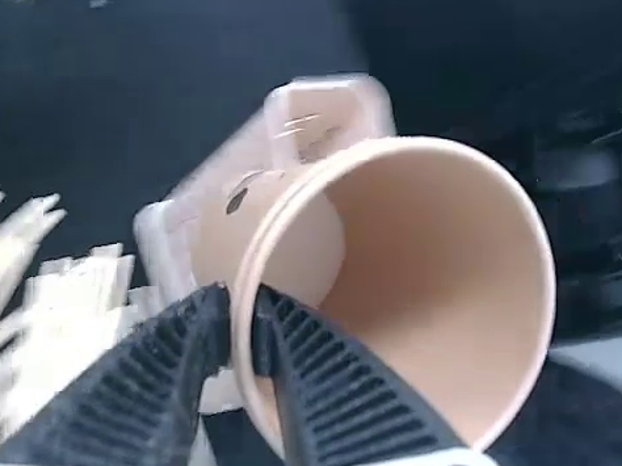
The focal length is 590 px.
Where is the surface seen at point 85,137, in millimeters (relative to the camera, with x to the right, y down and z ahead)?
(-144, -61, 371)

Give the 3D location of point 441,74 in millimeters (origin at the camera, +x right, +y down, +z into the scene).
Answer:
(179, -218, 816)

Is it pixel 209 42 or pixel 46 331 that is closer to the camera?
pixel 46 331

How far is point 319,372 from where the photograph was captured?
10.4 centimetres

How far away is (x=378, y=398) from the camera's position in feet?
0.323

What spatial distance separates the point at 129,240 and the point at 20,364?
94 mm

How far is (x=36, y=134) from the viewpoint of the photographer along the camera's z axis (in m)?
0.352

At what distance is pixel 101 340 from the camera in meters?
0.342

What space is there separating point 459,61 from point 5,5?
0.588m

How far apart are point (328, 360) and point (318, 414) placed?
1.4 cm

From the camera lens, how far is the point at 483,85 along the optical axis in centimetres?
79.4

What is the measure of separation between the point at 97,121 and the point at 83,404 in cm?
32.0

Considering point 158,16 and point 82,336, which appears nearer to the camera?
point 82,336

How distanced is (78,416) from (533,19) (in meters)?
0.739

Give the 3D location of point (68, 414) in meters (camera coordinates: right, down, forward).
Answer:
(-0.036, 0.027, 0.090)

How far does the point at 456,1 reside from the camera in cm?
75.4

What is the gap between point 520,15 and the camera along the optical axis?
0.713 metres

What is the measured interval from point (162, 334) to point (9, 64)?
0.314m

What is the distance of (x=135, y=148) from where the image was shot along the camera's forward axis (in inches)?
15.33

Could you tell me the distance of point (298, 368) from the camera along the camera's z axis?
4.21 inches

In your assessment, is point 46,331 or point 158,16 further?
point 158,16
